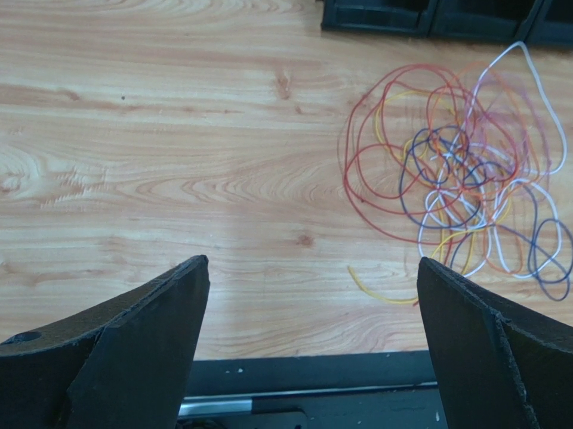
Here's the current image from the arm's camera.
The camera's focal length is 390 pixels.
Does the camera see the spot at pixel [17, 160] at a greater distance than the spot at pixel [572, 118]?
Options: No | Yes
No
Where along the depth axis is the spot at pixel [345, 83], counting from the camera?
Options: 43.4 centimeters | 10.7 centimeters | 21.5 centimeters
43.4 centimeters
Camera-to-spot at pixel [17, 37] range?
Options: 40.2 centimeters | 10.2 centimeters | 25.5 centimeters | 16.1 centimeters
40.2 centimeters
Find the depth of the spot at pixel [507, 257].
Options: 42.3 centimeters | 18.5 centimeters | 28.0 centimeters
42.3 centimeters
